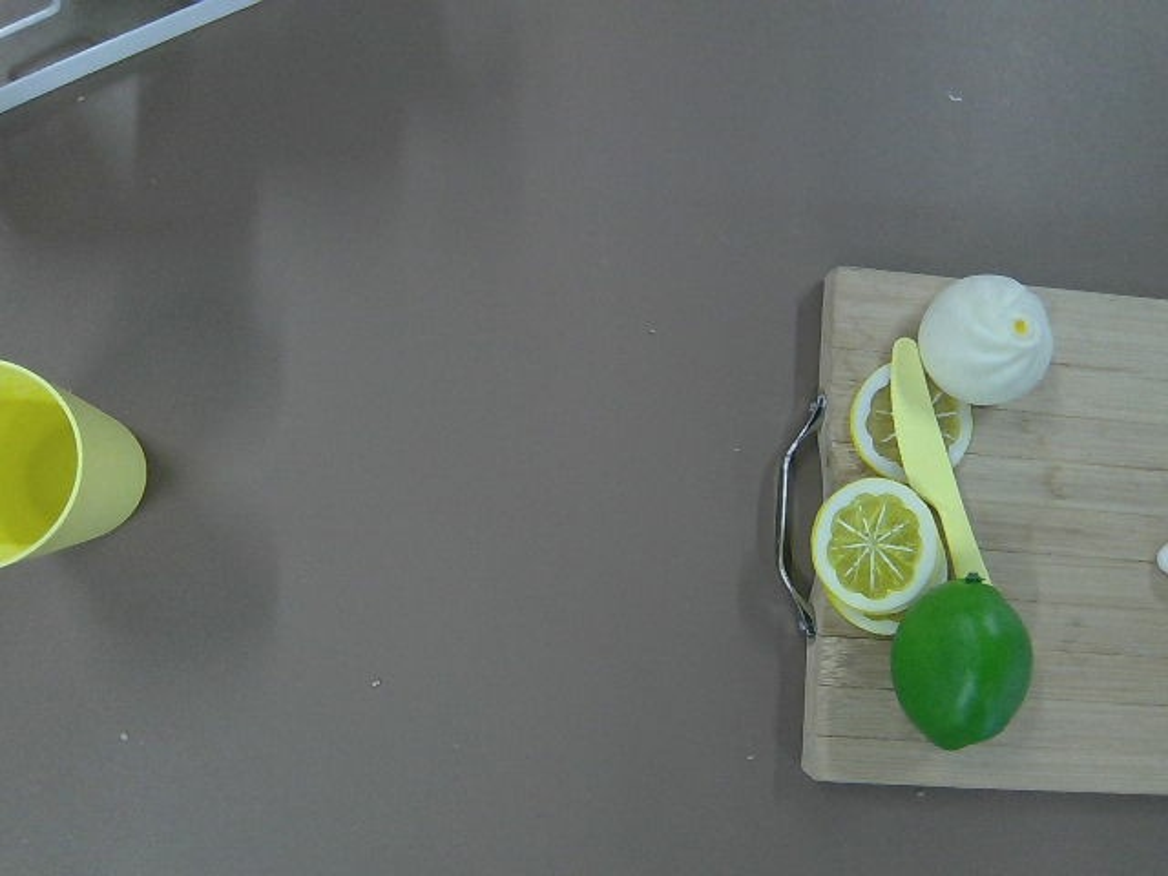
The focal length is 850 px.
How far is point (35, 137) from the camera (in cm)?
38.6
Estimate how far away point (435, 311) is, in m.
0.396
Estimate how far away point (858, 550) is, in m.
0.372
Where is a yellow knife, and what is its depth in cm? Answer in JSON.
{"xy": [918, 433], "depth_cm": 38.7}
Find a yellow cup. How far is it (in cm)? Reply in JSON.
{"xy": [95, 488], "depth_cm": 31.5}
